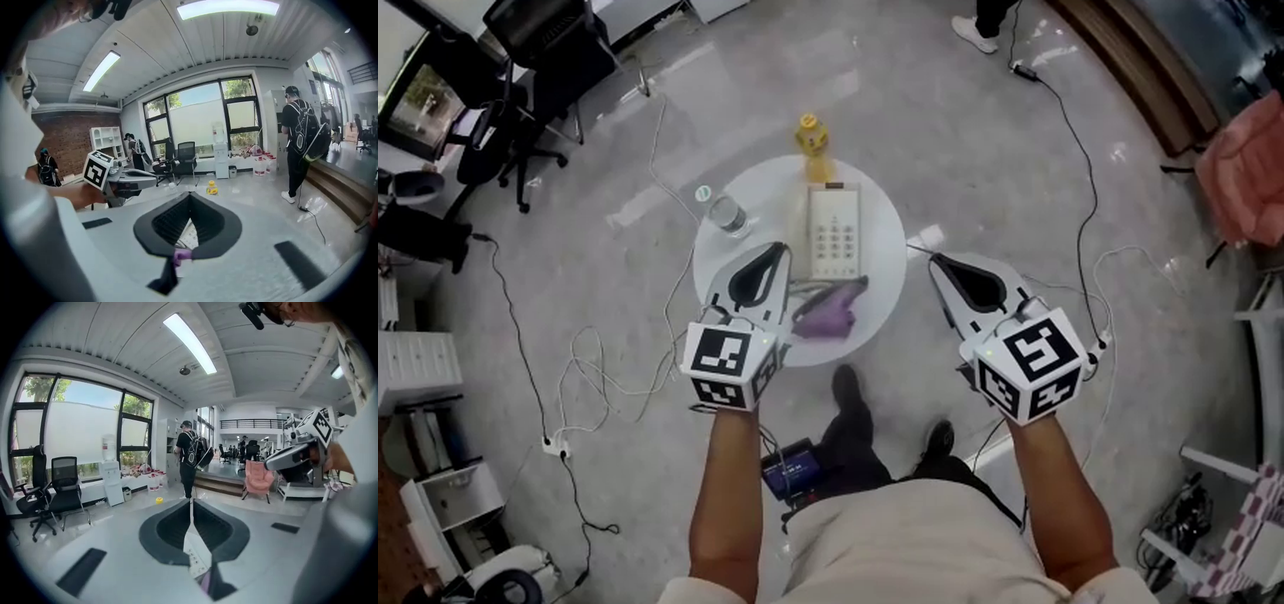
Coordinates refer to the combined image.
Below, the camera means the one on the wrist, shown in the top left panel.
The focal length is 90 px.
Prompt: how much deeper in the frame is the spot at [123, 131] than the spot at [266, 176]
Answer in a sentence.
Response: Measured from the camera, the spot at [123, 131] sits behind the spot at [266, 176] by 1.56 m.

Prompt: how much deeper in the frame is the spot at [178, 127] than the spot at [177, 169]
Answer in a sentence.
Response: Measured from the camera, the spot at [178, 127] sits behind the spot at [177, 169] by 0.71 m.

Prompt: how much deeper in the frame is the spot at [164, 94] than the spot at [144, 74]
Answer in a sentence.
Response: Measured from the camera, the spot at [164, 94] sits behind the spot at [144, 74] by 0.85 m.

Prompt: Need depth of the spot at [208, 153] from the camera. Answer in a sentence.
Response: The depth at the spot at [208, 153] is 2.68 m.

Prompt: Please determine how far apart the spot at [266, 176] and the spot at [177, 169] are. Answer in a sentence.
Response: In the real scene, the spot at [266, 176] and the spot at [177, 169] are separated by 1.97 m, point to point.

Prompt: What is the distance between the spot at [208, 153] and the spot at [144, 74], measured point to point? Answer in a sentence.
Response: Between the spot at [208, 153] and the spot at [144, 74], the distance is 2.90 m.

